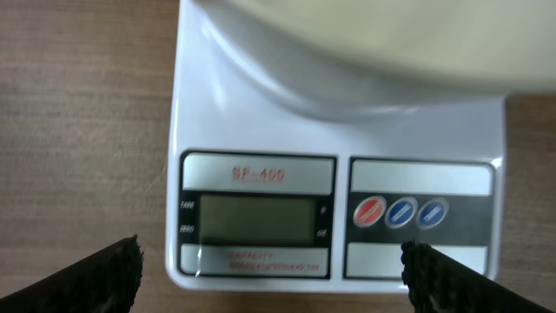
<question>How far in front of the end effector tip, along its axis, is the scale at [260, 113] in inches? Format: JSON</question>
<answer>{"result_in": 1.9}</answer>
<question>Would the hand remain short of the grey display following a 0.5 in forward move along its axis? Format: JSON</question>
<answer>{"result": true}</answer>
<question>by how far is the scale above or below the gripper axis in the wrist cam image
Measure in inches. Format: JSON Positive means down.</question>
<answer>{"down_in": -1.4}</answer>
